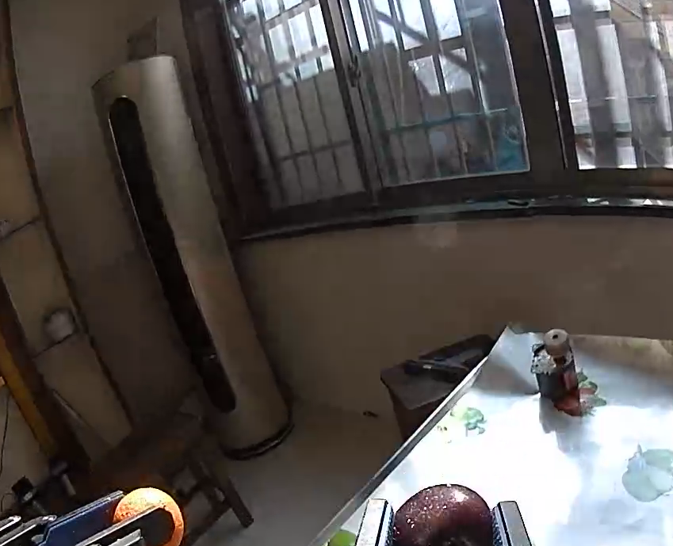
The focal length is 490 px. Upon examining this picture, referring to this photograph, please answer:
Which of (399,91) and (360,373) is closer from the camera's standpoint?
(399,91)

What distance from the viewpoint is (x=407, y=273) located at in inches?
63.17

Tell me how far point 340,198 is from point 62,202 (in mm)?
1119

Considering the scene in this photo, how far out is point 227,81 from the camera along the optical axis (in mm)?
2017

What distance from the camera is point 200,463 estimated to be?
161.0cm

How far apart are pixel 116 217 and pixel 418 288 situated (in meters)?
1.239

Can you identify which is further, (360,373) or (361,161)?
(360,373)

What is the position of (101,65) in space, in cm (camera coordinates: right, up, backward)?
(-103.0, 93.4, -179.2)

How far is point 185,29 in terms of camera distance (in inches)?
76.26

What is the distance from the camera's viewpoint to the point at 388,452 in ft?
5.798

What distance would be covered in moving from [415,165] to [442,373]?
78.8cm

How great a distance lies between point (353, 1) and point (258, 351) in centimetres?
145.0

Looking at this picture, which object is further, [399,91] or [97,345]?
[97,345]

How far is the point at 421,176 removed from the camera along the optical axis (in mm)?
1717

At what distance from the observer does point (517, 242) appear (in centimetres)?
130.2

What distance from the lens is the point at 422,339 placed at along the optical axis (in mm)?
1659

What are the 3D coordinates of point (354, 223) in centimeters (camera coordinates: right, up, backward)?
(5.9, 17.3, -168.7)

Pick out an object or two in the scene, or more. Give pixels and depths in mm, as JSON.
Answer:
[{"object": "orange", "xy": [150, 501], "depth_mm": 204}, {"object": "dark red apple", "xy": [442, 532], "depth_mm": 96}]
